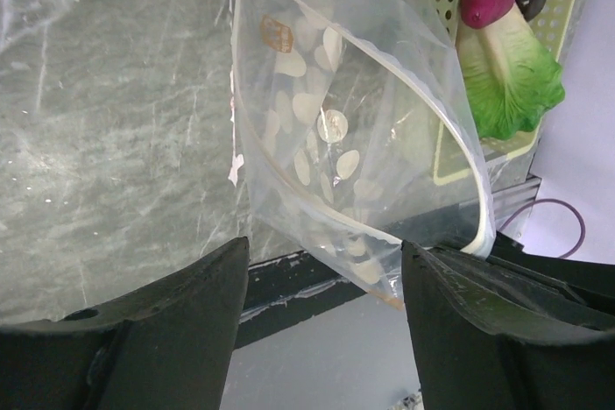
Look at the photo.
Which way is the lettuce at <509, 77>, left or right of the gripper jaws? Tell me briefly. Right, no doubt.
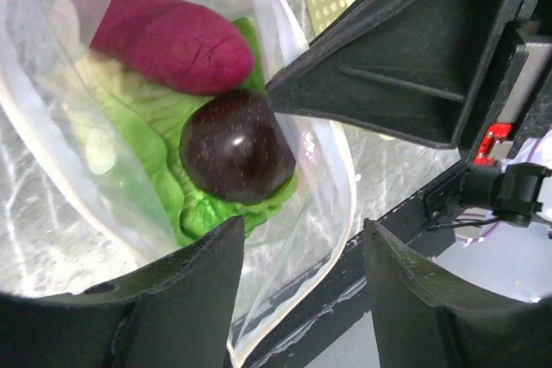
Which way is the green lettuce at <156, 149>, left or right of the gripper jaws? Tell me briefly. Left, no doubt.
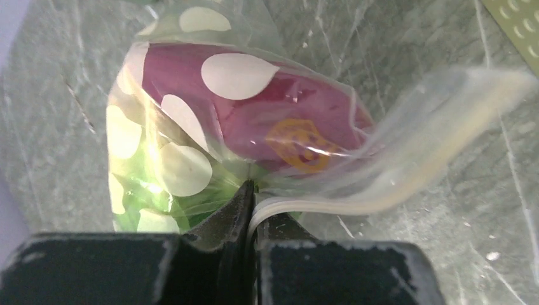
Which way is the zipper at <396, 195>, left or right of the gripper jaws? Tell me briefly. Right, no doubt.
